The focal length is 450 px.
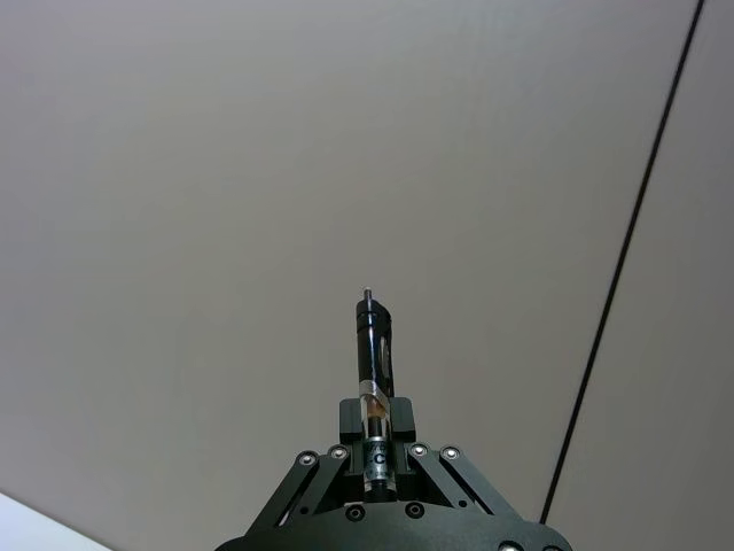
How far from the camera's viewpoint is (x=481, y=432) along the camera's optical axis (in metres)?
0.320

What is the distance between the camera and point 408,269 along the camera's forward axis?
33.8 centimetres

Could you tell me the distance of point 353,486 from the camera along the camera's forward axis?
136mm

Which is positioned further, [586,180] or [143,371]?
[143,371]

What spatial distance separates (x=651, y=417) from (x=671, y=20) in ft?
0.866

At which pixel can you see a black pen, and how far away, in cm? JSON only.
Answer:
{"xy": [375, 346], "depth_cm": 16.8}

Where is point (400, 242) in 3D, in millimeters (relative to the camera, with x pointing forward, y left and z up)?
(340, -28, 25)

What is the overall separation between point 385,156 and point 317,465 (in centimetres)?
25.9

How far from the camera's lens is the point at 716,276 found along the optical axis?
28.6 centimetres

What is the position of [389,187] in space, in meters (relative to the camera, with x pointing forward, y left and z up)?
(0.344, -0.020, 0.067)

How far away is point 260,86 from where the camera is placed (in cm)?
37.4

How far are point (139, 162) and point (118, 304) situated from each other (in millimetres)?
129

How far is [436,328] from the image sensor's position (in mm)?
331

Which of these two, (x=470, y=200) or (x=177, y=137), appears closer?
(x=470, y=200)

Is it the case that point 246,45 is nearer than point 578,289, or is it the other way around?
point 578,289

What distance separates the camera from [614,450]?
0.976 feet

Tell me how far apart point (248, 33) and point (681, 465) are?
17.85 inches

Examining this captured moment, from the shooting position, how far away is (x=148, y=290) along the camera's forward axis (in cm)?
39.4
